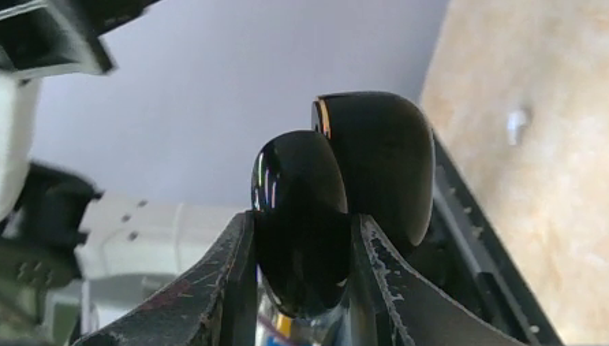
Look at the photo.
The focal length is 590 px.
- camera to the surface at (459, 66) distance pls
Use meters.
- 0.638 m
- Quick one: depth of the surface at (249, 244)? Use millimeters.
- 122 mm
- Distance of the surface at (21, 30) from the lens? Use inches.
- 8.7 in
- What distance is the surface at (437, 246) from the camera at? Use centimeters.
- 58.1 cm
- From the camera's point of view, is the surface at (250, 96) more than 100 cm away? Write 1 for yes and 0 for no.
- 0
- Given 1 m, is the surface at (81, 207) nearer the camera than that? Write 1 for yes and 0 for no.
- 1
